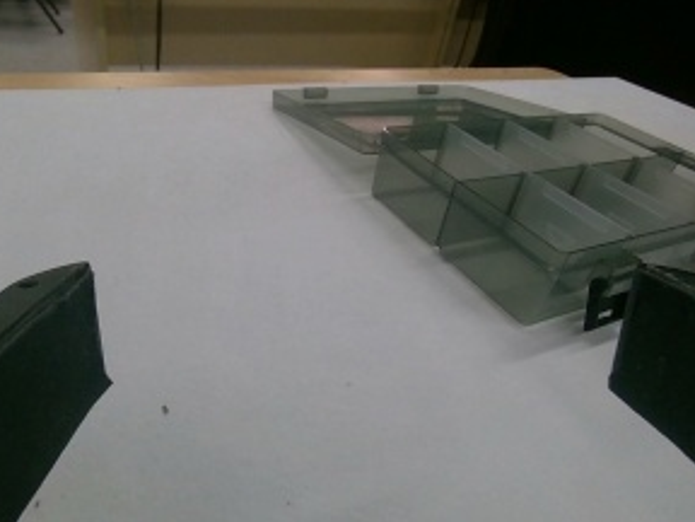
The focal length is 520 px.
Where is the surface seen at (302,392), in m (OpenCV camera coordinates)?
(-0.016, 0.047, 0.186)

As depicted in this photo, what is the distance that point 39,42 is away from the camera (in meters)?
2.478

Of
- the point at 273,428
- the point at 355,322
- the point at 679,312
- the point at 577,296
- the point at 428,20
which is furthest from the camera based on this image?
the point at 428,20

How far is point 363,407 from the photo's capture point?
18.6 centimetres

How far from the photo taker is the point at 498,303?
0.249m

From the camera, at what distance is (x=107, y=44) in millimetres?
1401

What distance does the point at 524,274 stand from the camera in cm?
23.2

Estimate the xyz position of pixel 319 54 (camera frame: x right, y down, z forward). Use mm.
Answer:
(-94, -673, 1715)

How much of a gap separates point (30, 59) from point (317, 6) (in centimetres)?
150.4

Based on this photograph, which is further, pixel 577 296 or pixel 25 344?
pixel 577 296

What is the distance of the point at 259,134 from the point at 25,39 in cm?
280.3

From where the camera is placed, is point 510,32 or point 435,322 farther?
point 510,32

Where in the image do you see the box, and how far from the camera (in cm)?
(563, 213), 26.1 cm

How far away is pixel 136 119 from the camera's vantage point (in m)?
0.346

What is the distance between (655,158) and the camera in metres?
0.331

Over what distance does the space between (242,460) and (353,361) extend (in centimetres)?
6.1

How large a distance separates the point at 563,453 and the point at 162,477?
136mm

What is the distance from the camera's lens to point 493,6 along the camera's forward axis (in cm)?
154.5
